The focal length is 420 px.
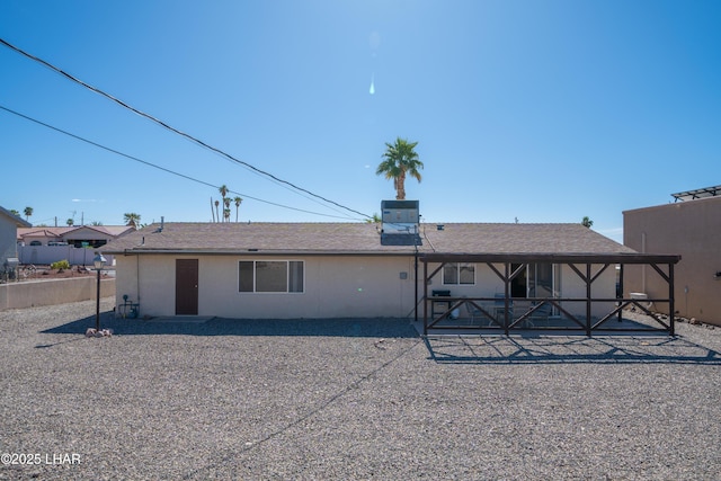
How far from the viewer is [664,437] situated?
462 centimetres

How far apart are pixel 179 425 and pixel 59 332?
764 cm

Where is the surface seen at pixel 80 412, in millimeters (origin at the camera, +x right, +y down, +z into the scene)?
(-3475, 2140, 5156)

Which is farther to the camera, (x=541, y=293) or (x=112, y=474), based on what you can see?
(x=541, y=293)

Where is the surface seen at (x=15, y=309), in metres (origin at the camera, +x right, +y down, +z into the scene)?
(-11.29, 2.25, 13.58)

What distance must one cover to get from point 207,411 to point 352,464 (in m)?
2.26

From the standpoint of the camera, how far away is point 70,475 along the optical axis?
3.74 metres

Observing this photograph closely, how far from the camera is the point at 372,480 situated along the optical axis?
12.2 feet

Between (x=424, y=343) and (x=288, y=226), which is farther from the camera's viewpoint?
(x=288, y=226)

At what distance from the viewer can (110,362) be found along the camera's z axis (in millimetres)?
7633

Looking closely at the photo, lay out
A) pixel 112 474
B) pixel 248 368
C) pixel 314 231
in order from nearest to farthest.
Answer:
pixel 112 474
pixel 248 368
pixel 314 231

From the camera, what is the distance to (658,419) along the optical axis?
202 inches

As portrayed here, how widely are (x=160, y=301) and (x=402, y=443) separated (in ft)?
34.9

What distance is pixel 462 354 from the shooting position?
847 centimetres

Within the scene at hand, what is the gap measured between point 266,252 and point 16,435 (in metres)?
8.04

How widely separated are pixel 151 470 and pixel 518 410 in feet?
14.1

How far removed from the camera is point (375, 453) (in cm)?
423

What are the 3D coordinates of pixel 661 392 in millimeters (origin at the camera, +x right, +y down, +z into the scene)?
(4478, 2260, 6172)

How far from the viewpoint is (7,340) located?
9336 millimetres

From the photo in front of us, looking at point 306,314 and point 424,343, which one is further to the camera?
point 306,314

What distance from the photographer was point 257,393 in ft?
19.7

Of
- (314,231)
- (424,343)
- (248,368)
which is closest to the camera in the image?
(248,368)

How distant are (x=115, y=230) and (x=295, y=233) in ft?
127
